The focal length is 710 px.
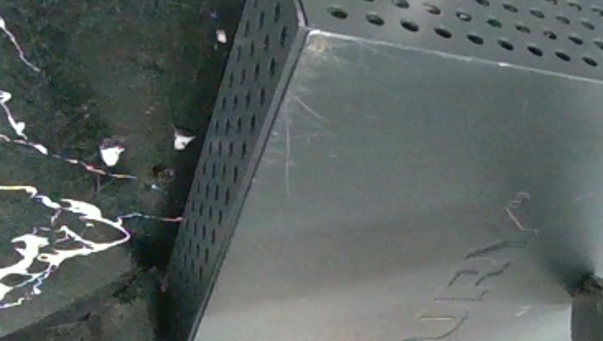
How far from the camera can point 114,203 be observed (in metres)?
0.135

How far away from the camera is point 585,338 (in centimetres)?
13.1

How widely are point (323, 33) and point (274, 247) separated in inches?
1.60

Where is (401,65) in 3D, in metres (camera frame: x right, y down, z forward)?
(0.013, -0.013, 0.089)

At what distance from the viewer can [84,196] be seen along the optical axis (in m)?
0.133

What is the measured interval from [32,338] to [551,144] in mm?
81

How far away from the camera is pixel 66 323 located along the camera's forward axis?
11.2 cm

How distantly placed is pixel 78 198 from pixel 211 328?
3.4 centimetres

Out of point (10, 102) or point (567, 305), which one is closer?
point (10, 102)

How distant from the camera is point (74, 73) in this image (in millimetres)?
112

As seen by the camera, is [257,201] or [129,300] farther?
[129,300]

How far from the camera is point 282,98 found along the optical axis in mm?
90

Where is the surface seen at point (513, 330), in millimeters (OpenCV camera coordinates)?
(46, 35, 150)

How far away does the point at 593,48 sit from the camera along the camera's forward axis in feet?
0.340

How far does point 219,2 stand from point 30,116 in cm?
3.6

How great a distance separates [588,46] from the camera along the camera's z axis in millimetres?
104

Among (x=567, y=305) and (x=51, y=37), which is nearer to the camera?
(x=51, y=37)

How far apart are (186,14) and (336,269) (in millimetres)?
47

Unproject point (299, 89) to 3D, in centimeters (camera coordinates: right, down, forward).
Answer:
(0.0, -1.0, 8.9)

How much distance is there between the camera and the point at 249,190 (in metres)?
0.102
